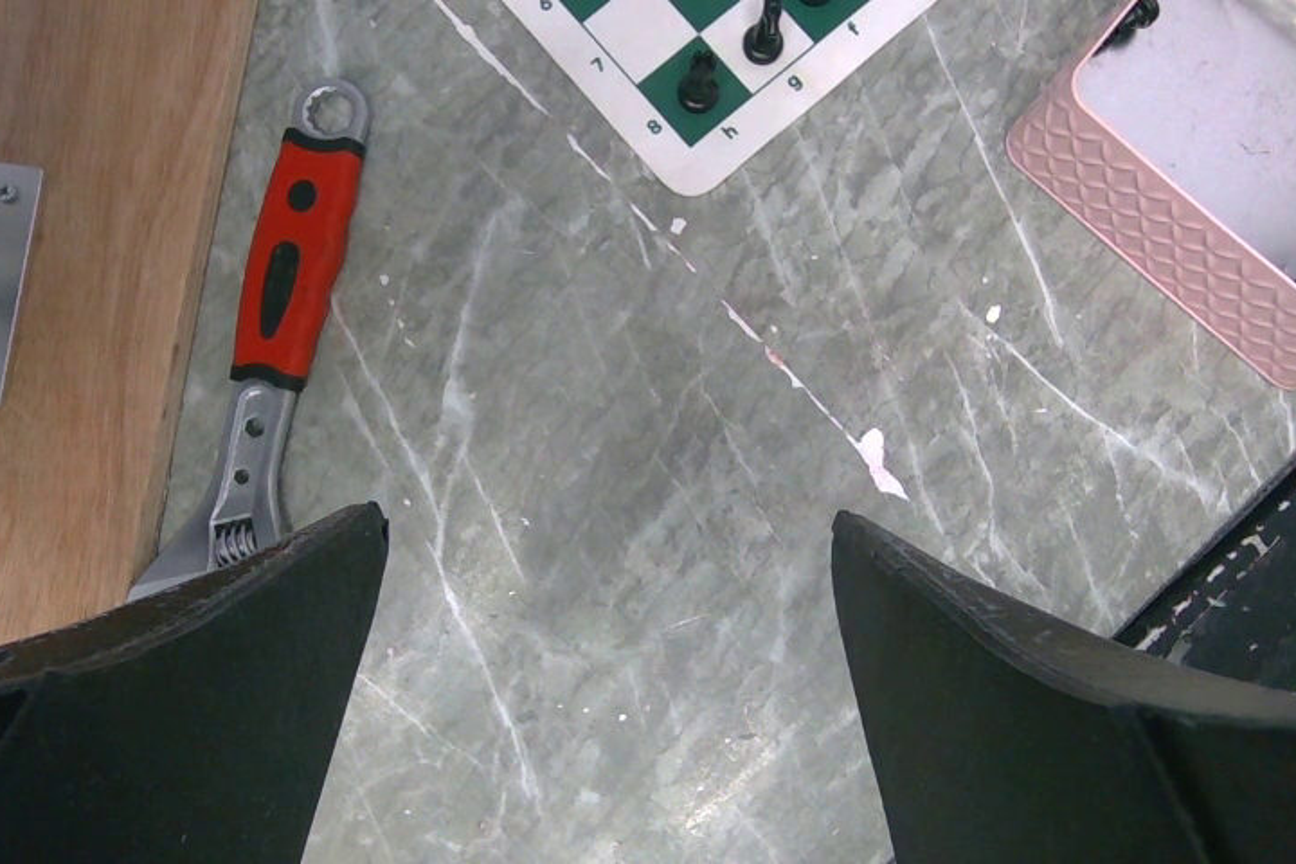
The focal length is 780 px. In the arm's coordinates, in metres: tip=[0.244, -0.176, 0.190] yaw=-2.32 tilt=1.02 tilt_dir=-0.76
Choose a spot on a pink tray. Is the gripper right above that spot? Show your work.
Pink tray: pixel (1235, 292)
Going straight down, the gripper lands at: (611, 535)
Offset right in the picture ≈ 0.251 m
Offset up in the picture ≈ 0.101 m
Picture right, in the arm's axes = (cos(yaw), sin(yaw)) = (cos(-2.32), sin(-2.32)) = (-0.681, -0.732)
Picture up, in the arm's axes = (-sin(yaw), cos(yaw)) = (0.732, -0.681)
Move = offset right * picture right + offset up * picture up = 0.251 * (-0.681, -0.732) + 0.101 * (0.732, -0.681) = (-0.097, -0.253) m
New position = tip + move = (0.244, -0.176) + (-0.097, -0.253) = (0.147, -0.429) m
Distance to move = sqrt((-0.097)^2 + (-0.253)^2) = 0.271 m
Lined up (within 0.02 m)? 0.271 >= 0.02, so no
